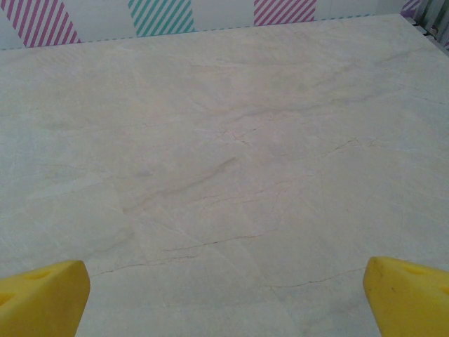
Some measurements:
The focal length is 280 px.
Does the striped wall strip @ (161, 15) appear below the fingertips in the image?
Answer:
no
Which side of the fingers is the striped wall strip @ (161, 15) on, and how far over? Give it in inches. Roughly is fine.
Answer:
3 in to the left
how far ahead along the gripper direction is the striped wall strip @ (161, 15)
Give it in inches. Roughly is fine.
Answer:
15 in
